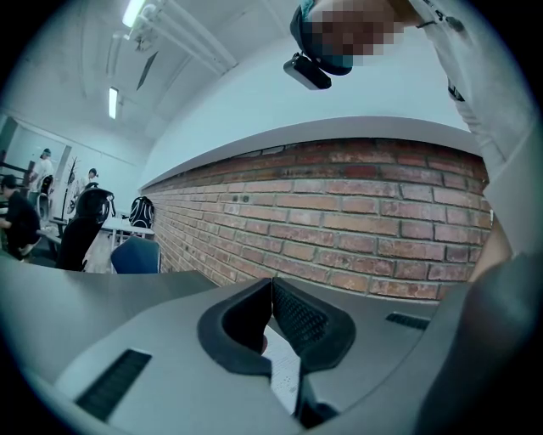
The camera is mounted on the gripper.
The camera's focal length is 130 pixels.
Is it more than 78 centimetres from the camera to the wall at (339, 228)? Answer in JSON. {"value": false}
I'm wondering how far the wall at (339, 228) is from the surface at (186, 207). Measure in cm. Round it. Answer in JSON. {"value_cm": 103}
I'd like to know which is nearer the camera: the surface at (260, 240) or the surface at (186, 207). Answer in JSON. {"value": "surface at (260, 240)"}
I'm trying to figure out if the surface at (227, 158) or the surface at (333, 229) is closer to the camera. Which? Answer in JSON. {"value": "surface at (333, 229)"}
The surface at (280, 214) — depth? Measure in cm. Round it. Answer in JSON. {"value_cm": 49}
The surface at (310, 107) from the surface at (227, 158), distance? Measure in cm. Round it. Answer in JSON. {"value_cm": 56}
Let me know the depth of the surface at (310, 107). Measure in cm. Round it. Answer in JSON. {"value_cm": 36}
